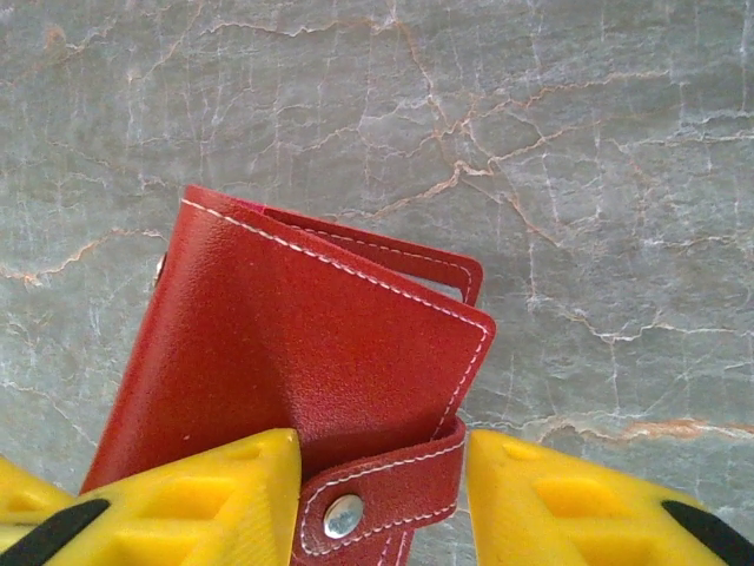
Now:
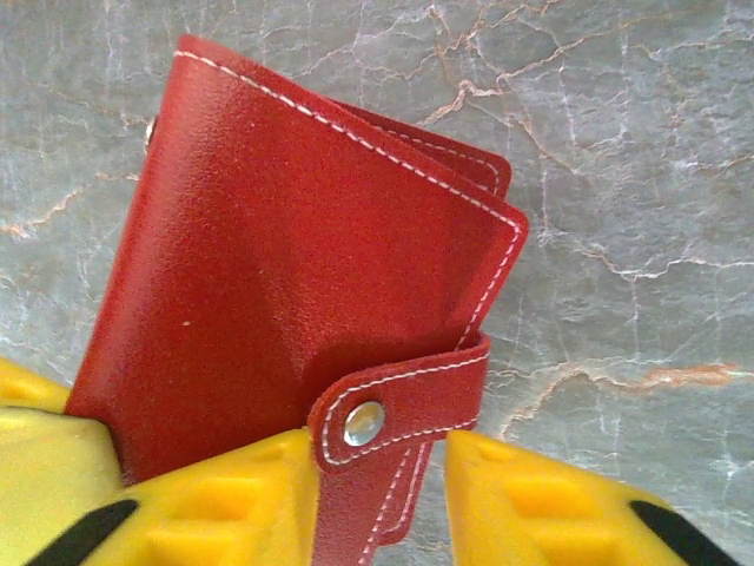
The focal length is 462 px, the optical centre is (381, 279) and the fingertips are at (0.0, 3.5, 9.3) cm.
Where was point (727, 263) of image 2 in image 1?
[692, 329]
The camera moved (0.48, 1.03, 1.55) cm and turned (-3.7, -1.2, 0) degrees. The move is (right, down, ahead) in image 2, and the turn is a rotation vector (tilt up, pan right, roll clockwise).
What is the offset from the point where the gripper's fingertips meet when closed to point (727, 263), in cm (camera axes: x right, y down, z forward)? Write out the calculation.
In image 1: (692, 329)
Lens distortion: small
With the camera's turn undone = (692, 329) rotated by (3.7, 1.2, 0) degrees = (705, 299)
Shift in y = 299 - 263 = 36 px
Pixels from centre = 299 - 279 = 20 px
Depth = (focal length · move down - pixels from centre · move ahead) / shift = (462 · 1.03 - 20 · 1.55) / 36 = (475.86 - 31) / 36 = 444.86 / 36 = 12.4 cm
Right of the camera = (x - centre x) · depth / focal length = (727 - 381) · 12.4 / 462 = 9.3 cm
Down from the camera = (y - centre y) · depth / focal length = (263 - 279) · 12.4 / 462 = -0.4 cm
Offset = (right, down, depth) - fingertips = (9.3, -0.4, 12.4) - (0.0, 3.5, 9.3) = (9.3, -3.9, 3.1) cm
Would closing now pinch that exact spot? no
